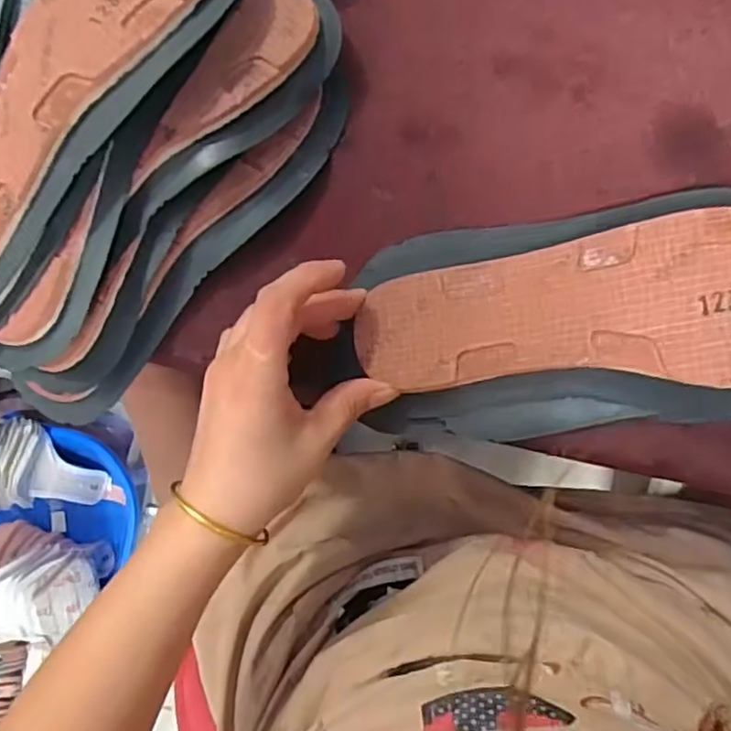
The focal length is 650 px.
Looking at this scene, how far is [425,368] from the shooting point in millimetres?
345

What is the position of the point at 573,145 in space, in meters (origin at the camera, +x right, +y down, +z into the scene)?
(0.104, -0.111, 0.358)

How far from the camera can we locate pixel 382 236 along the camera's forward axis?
370 millimetres

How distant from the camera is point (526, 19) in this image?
361 mm

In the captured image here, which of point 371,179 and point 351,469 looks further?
point 351,469

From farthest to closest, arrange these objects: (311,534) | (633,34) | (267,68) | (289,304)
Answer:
(311,534) → (633,34) → (267,68) → (289,304)

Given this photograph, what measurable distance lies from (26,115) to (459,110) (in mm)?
218

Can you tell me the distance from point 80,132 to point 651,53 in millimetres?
286

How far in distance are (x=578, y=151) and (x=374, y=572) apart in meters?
0.279

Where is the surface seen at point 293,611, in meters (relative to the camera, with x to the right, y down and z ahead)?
(-0.049, 0.165, 0.423)

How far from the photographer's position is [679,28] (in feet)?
1.179

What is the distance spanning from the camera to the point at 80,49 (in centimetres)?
30.7

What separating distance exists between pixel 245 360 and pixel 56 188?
0.433 feet

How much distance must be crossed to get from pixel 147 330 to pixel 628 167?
267 mm

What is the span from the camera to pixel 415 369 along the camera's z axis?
345mm

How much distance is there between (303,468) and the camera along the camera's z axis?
12.37 inches

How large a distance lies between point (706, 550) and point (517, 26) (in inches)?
13.78

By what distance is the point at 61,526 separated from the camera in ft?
3.474

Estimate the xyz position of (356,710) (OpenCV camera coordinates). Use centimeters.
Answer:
(-0.5, 17.2, 31.6)

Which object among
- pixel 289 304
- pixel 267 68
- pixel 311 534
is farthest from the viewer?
pixel 311 534

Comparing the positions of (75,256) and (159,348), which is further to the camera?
(159,348)

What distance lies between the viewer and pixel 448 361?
344 millimetres

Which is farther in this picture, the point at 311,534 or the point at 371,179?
the point at 311,534
